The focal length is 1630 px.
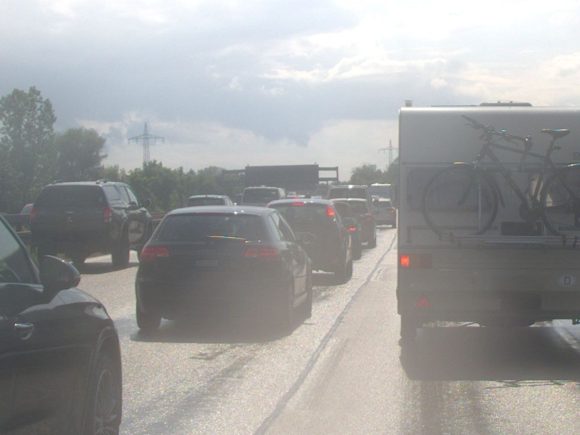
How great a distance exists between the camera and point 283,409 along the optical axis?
38.6ft

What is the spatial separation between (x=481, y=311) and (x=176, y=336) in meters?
3.94

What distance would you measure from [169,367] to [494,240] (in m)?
3.13

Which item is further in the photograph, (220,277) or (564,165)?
(220,277)

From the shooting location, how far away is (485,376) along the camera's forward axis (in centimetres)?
1394

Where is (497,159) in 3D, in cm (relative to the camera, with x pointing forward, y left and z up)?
(1500, -191, 53)

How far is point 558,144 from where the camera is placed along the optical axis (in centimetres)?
1519

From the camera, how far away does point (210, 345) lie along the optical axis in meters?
16.5

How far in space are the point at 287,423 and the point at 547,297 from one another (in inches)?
198

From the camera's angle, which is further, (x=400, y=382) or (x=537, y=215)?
(x=537, y=215)

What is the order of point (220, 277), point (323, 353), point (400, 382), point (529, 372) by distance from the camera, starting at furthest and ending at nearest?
1. point (220, 277)
2. point (323, 353)
3. point (529, 372)
4. point (400, 382)

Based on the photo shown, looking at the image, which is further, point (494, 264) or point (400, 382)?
point (494, 264)

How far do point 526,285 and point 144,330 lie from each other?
4898mm

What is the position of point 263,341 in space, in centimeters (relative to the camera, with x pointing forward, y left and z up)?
(1720, 28, -129)

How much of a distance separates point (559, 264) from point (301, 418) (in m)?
4.65

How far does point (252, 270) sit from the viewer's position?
57.1ft

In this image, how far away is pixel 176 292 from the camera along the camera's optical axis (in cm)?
1733

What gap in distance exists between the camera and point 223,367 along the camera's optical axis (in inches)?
568

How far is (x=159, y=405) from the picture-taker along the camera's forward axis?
11.6 m

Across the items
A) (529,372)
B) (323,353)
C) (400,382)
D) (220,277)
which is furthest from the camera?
(220,277)

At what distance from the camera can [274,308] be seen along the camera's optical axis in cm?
1770

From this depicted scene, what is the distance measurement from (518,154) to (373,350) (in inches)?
94.9

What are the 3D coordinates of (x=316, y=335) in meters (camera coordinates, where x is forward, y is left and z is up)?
(17.63, -0.29, -1.27)
